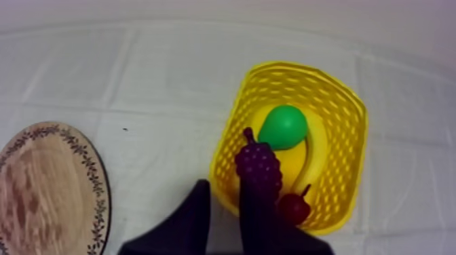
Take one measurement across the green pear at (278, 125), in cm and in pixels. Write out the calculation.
True span ≈ 6.3 cm
Opposite edges: (265, 119), (304, 138)
Span in pixels = sqrt((304 - 265)^2 + (138 - 119)^2) = 43 px
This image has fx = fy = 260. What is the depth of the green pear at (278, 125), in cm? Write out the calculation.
Distance from the camera = focal length * true span / span in pixels = 260 * 6.3 / 43 = 38.1 cm
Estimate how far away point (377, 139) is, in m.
0.418
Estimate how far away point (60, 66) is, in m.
0.449
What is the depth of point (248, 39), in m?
0.482
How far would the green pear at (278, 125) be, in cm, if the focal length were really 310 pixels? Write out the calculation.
Distance from the camera = focal length * true span / span in pixels = 310 * 6.3 / 43 = 45.4 cm
